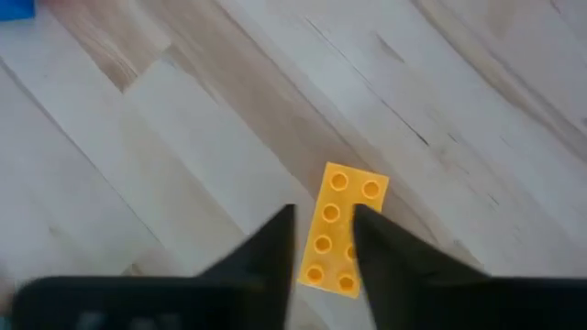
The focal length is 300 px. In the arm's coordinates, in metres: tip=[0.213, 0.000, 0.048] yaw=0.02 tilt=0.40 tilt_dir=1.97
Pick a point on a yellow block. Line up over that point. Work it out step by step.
Yellow block: at (353, 186)
Spot straight below the gripper: (330, 204)
Offset right in the image ≈ 0.011 m
Offset up in the image ≈ 0.009 m
Image right, in the arm's axes = (cos(yaw), sin(yaw)) = (cos(0.02), sin(0.02)) = (1.000, 0.020)
Image up, in the arm's axes = (-sin(yaw), cos(yaw)) = (-0.020, 1.000)
Move = offset right × image right + offset up × image up = 0.011 × (1.000, 0.020) + 0.009 × (-0.020, 1.000) = (0.011, 0.009) m
New position = tip + move = (0.213, 0.000) + (0.011, 0.009) = (0.224, 0.009) m
Distance to move = √(0.011² + 0.009²) = 0.014 m
Lined up before the move (within 0.02 m)? 0.014 < 0.02, so yes
